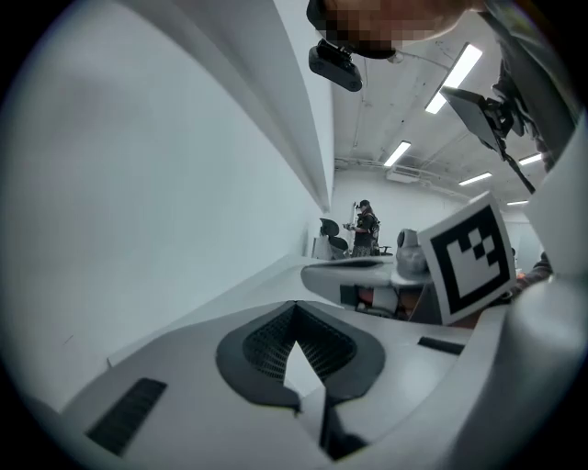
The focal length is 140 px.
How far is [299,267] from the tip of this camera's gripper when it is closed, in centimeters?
65.0

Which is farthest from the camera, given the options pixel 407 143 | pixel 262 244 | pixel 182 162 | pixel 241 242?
pixel 407 143

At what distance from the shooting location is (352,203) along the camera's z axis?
4.593m

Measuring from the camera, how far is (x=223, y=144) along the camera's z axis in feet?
0.994

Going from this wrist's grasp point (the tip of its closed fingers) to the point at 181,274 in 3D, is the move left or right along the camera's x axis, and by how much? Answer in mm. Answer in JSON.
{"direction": "left", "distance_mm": 257}

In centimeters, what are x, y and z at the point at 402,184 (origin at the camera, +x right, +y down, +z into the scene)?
(383.6, -183.4, 401.9)

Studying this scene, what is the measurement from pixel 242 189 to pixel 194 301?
35.2 centimetres

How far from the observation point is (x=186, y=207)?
0.247 metres

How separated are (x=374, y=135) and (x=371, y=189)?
208.7 cm

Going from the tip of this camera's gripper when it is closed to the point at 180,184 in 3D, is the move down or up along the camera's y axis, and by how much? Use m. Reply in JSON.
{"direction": "up", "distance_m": 0.155}

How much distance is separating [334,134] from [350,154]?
103.6cm

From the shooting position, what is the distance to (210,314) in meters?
0.282

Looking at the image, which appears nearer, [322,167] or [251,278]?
[251,278]

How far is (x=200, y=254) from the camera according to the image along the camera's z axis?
0.983 ft

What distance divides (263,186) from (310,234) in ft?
4.726

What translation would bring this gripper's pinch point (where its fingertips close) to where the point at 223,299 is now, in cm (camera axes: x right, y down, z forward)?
(-21.5, 13.4, 24.7)

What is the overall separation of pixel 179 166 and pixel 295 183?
2.699 ft

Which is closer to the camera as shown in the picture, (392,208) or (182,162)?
(182,162)

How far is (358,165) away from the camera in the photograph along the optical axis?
414.3 centimetres

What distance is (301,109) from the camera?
0.469 m

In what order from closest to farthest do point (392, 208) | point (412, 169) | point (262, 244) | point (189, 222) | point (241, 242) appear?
point (189, 222) → point (241, 242) → point (262, 244) → point (412, 169) → point (392, 208)

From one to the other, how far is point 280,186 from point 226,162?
0.409m

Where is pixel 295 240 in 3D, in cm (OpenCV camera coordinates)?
(0.6, 4.0, 119.7)

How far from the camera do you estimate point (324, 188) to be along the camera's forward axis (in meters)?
1.752

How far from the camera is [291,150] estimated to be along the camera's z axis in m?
0.770

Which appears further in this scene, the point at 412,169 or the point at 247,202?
the point at 412,169

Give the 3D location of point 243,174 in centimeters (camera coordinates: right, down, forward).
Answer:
(-16.4, -19.7, 41.3)
